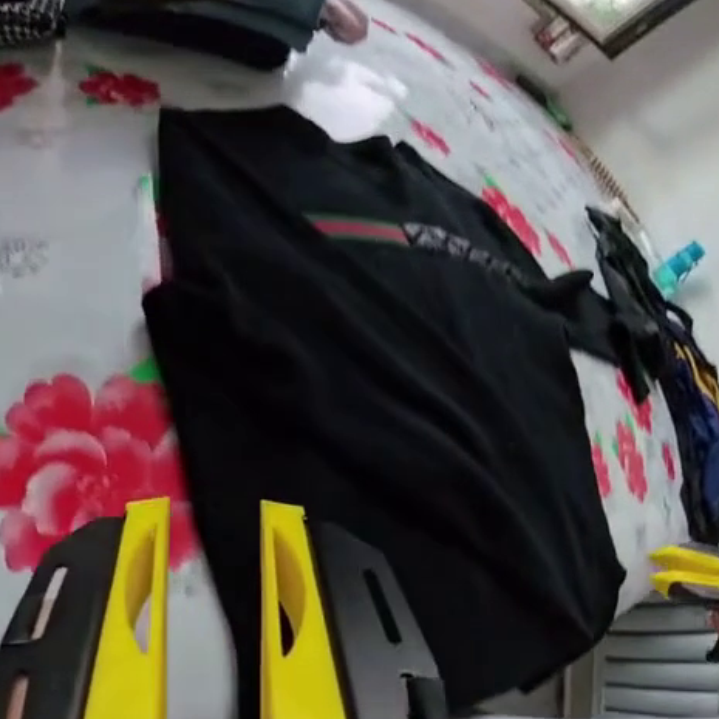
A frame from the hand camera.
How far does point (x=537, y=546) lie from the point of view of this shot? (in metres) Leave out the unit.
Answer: 0.306
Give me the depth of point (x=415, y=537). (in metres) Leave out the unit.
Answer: 0.254
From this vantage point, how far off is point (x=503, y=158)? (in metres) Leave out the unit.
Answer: 0.787
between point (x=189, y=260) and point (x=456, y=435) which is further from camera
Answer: point (x=456, y=435)
